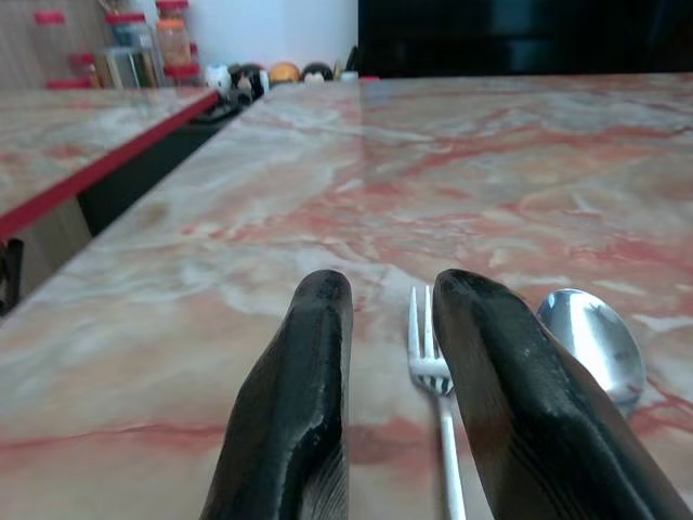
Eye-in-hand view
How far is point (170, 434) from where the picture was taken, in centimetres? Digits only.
15.5

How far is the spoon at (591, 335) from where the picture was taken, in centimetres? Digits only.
15.9

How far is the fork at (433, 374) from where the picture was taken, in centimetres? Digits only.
17.0

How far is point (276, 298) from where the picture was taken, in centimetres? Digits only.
22.0

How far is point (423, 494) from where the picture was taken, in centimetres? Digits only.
13.2

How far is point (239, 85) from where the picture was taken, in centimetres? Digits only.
125.8

